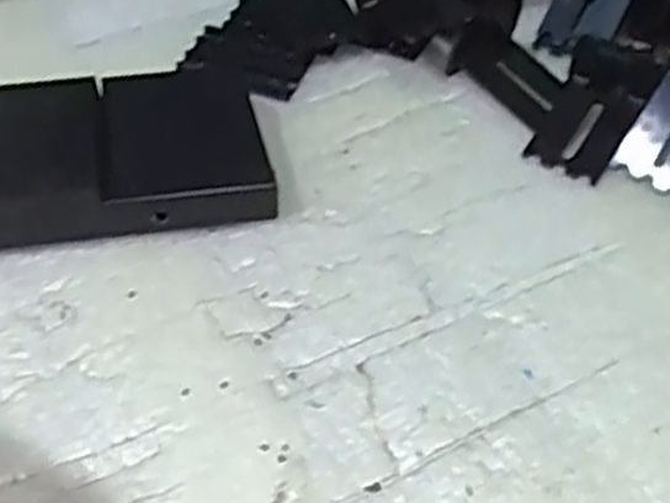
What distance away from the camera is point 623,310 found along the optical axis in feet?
1.155

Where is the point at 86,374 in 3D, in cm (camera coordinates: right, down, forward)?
(-8.4, 4.1, 32.9)

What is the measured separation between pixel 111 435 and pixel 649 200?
0.226 metres

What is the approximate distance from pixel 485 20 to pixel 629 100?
72 mm

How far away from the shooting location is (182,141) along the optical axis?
1.245ft

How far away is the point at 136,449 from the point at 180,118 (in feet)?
0.459

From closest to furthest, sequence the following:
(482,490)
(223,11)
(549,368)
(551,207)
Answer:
(482,490) < (549,368) < (551,207) < (223,11)

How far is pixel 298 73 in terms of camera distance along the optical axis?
438 millimetres

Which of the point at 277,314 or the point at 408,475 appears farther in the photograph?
the point at 277,314

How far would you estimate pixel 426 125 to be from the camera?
1.382 feet

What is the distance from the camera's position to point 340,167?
401 mm

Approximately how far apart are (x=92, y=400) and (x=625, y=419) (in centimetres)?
17.5

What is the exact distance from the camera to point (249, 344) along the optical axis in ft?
1.109

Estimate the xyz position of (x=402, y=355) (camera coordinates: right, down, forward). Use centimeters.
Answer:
(2.3, 3.6, 33.5)

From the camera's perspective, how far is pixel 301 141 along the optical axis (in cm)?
40.9

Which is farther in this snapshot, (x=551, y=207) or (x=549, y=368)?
(x=551, y=207)

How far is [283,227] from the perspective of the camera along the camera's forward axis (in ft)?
1.232

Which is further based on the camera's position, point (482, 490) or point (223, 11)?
point (223, 11)

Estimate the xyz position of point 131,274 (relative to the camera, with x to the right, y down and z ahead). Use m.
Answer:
(-0.075, 0.008, 0.359)

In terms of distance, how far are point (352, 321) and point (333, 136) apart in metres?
0.099

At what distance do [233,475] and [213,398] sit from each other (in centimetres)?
3.0

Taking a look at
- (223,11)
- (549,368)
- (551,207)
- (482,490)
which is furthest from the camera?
(223,11)

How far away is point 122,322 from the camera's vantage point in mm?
343
